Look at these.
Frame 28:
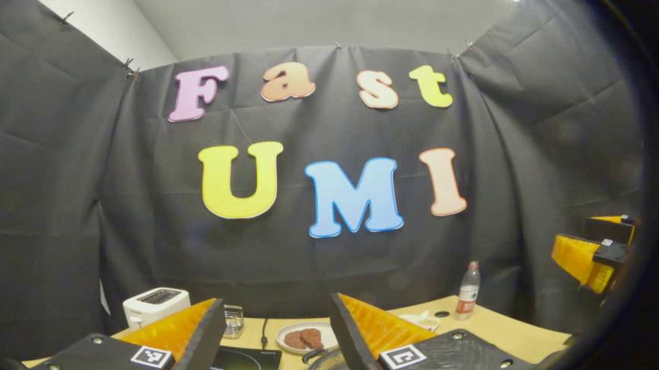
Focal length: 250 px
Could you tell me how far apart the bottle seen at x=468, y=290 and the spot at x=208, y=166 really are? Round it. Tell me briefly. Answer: Around 107 cm.
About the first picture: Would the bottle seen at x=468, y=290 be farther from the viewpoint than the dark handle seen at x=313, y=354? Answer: Yes.
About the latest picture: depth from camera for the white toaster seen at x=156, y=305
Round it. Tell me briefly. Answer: Somewhere near 46 cm.
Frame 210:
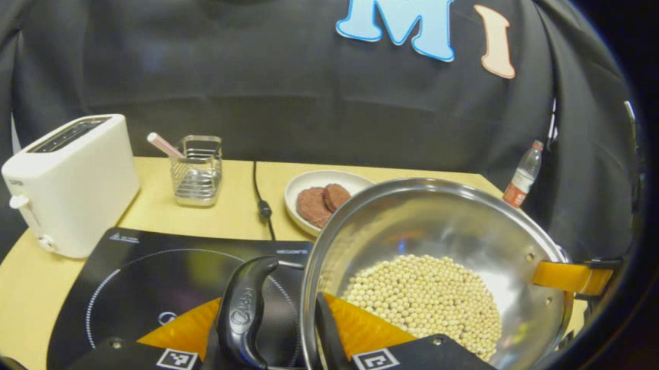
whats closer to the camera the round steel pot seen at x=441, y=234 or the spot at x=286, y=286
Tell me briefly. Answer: The spot at x=286, y=286 is the nearer one.
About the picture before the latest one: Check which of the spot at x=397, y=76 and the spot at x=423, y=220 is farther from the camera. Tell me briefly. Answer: That would be the spot at x=397, y=76.
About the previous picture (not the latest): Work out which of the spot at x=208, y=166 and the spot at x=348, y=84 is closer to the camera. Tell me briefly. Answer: Looks like the spot at x=208, y=166.
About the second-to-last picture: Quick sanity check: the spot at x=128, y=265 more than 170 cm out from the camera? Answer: No.
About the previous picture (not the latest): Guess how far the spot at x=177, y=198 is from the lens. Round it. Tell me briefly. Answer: About 85 cm from the camera.
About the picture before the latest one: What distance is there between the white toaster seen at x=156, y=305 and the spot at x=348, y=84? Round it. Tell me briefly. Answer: Just about 123 cm.
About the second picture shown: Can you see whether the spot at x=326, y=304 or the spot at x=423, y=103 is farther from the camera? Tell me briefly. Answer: I'd go with the spot at x=423, y=103.
